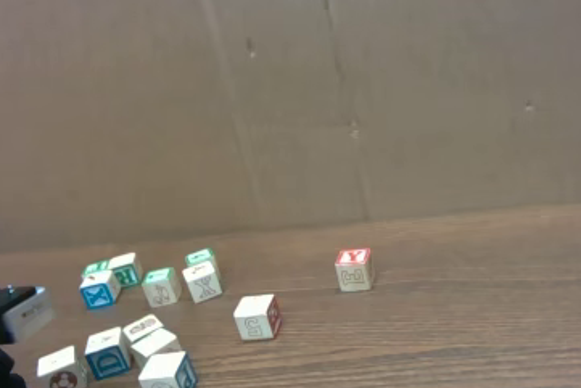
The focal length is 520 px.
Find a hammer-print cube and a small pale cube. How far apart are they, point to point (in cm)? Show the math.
Hammer-print cube: pixel (354, 264), depth: about 49.5 cm
Small pale cube: pixel (168, 379), depth: about 39.4 cm
Gap across the image: about 16.8 cm
Depth gap = 49.5 - 39.4 = 10.1 cm
Total distance = sqrt(gap across the image^2 + depth gap^2) = sqrt(16.8^2 + 10.1^2) = 19.6 cm
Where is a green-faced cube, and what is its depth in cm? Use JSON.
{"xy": [161, 285], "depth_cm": 55.1}
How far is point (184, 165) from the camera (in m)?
0.697
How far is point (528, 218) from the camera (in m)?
0.568
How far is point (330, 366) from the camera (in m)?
0.409
